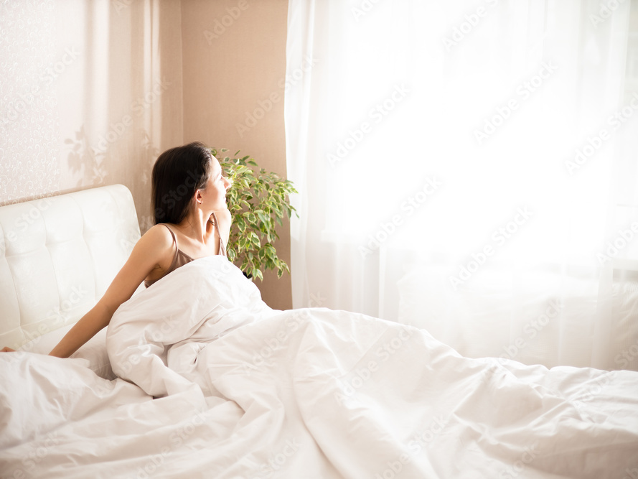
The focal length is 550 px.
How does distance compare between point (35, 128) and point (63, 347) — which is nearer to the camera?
point (63, 347)

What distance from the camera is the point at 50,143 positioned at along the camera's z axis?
2.16 meters

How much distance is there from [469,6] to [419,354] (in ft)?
5.49

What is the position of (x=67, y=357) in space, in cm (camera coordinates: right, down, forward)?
(-75, 35, 165)

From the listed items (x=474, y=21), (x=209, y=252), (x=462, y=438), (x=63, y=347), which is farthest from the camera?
(x=474, y=21)

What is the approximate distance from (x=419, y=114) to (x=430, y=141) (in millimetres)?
136

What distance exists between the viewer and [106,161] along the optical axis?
2486 millimetres

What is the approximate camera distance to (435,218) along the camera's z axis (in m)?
2.66

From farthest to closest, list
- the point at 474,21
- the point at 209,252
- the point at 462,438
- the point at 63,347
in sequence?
the point at 474,21
the point at 209,252
the point at 63,347
the point at 462,438

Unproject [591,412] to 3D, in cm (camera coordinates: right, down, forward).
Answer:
(66, 42, 133)

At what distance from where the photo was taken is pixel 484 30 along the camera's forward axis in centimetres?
247

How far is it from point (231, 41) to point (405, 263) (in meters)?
1.50

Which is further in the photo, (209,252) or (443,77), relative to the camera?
(443,77)

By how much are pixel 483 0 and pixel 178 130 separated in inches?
66.7

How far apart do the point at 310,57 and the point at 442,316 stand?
1428 mm

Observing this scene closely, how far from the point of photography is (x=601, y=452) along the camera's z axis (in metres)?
1.19

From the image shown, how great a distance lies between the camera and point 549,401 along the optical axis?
1.35 metres

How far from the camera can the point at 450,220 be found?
8.63 feet

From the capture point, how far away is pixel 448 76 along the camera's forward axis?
2537 mm

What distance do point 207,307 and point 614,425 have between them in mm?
1144

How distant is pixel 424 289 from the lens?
8.86 feet

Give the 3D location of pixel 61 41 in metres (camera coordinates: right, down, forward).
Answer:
(-1.02, -0.78, 2.19)

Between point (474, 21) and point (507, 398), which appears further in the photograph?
point (474, 21)
